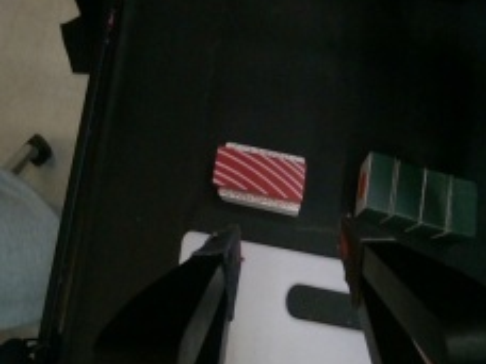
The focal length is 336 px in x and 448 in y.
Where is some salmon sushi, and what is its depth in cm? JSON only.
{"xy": [263, 175], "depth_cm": 28.3}
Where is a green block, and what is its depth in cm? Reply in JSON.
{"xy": [416, 196], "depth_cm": 27.1}
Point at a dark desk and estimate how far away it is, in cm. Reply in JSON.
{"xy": [152, 161], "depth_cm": 31.4}
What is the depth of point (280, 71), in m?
0.331
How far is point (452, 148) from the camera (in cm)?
32.0
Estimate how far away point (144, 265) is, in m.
0.296
